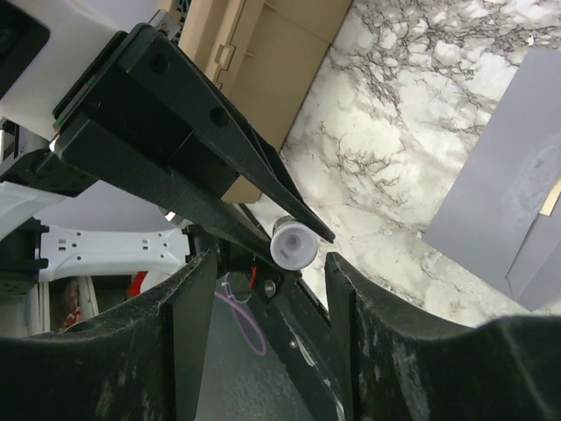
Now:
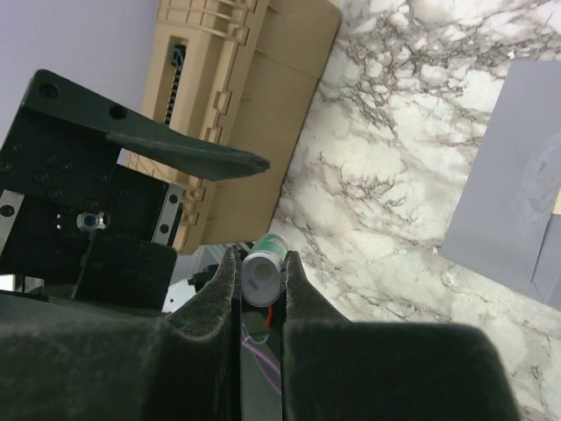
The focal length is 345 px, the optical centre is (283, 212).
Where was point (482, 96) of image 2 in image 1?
[492, 82]
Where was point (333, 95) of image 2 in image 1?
[343, 62]
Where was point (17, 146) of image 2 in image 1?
moved
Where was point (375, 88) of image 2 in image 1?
[386, 60]
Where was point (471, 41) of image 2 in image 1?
[491, 21]
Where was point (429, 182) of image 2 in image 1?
[425, 166]
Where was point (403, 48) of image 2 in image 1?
[421, 20]
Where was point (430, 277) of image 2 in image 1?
[410, 261]
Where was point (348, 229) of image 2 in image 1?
[338, 203]
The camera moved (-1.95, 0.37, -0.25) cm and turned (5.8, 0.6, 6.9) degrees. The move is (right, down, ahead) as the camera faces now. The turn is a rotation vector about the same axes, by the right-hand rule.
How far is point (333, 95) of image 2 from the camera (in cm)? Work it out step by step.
Same point in image 1: (343, 62)
Lens distortion: small
Corrected for the turn = (343, 62) rotated by (-5.8, -0.6, -6.9) degrees = (321, 96)
Parallax in x = 321 - 333 = -12 px
Pixels from centre = 321 - 283 = 38 px
Depth = (focal length * move right - pixels from centre * move ahead) / parallax = (345 * (-1.95) - 38 * (-0.25)) / (-12) = (-672.75 - (-9.5)) / (-12) = -663.25 / (-12) = 55.3 cm
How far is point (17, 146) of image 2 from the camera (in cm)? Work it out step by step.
Same point in image 1: it moved, so can't triangulate
Estimated depth ≈ 16.7 cm
